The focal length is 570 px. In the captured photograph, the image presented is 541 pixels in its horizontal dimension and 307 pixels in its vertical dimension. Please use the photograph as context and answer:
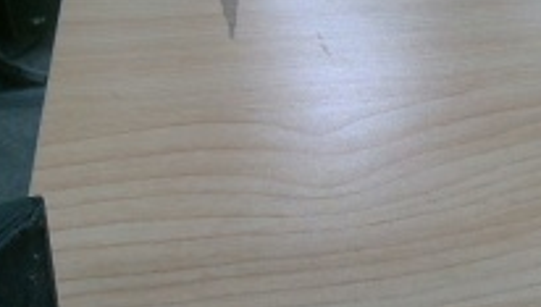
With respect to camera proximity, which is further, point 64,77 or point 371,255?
point 64,77

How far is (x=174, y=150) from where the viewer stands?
0.215 meters

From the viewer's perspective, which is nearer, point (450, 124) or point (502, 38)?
point (450, 124)

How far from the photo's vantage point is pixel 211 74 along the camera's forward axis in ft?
0.824

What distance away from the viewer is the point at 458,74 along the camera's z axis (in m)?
0.248

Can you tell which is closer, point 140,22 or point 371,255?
point 371,255

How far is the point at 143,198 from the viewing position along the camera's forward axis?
198 mm

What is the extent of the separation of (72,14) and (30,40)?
1341mm

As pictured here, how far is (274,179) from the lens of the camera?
0.203 metres

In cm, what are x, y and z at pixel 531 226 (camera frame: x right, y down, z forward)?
(8.5, 2.4, 18.3)

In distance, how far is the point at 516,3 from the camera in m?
0.291

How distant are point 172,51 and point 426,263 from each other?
0.154 meters

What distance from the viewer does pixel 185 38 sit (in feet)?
0.901

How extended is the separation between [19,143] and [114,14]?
1.155 metres

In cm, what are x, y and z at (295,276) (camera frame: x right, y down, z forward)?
(0.8, 3.8, 17.1)

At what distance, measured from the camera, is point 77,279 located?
172 mm

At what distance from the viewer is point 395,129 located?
0.221 m

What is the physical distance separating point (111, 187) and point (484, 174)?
0.132 m

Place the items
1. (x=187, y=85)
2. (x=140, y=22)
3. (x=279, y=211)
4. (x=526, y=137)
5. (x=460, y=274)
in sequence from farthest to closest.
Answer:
(x=140, y=22) > (x=187, y=85) > (x=526, y=137) > (x=279, y=211) > (x=460, y=274)

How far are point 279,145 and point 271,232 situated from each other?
42mm

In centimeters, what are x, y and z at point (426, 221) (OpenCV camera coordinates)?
(5.1, 2.3, 18.6)

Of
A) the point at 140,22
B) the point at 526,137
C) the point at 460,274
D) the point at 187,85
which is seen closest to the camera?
the point at 460,274

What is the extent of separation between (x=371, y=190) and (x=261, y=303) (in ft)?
0.194
